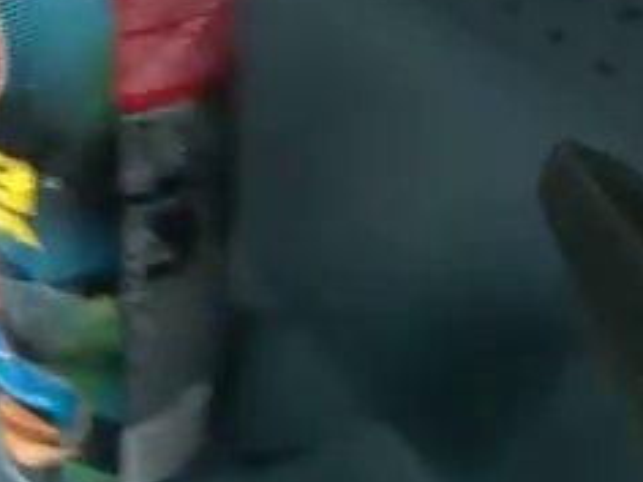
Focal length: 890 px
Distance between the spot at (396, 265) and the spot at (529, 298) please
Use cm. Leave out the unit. 4.5
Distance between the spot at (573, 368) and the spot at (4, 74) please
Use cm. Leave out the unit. 22.3
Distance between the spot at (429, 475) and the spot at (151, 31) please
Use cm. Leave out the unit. 18.3
